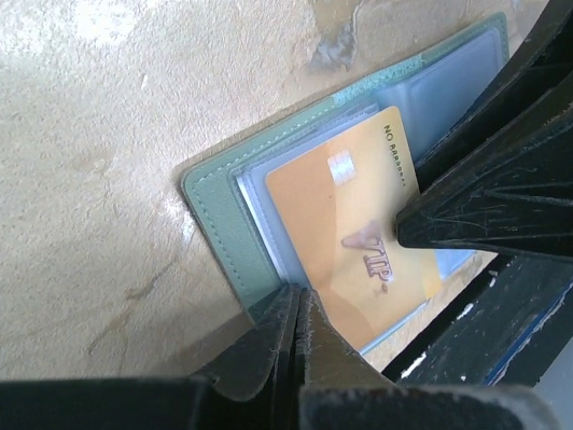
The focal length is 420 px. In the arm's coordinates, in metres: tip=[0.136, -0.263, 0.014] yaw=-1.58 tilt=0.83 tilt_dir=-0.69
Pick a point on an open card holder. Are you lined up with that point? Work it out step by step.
Open card holder: pixel (217, 211)
Where the gripper would land if it went straight down: (290, 291)
Gap right in the image ≈ -0.027 m
Gap up in the image ≈ 0.033 m
Image right, in the arm's axes = (cos(yaw), sin(yaw)) = (cos(-1.58), sin(-1.58)) = (-0.009, -1.000)
Image up, in the arm's axes = (-sin(yaw), cos(yaw)) = (1.000, -0.009)
Move = gap right × image right + gap up × image up = -0.027 × (-0.009, -1.000) + 0.033 × (1.000, -0.009) = (0.033, 0.027) m
Target = tip + move = (0.136, -0.263) + (0.033, 0.027) = (0.169, -0.236) m
Distance to move = √(0.033² + 0.027²) = 0.043 m
Lined up (within 0.02 m)? 0.043 ≥ 0.02, so no
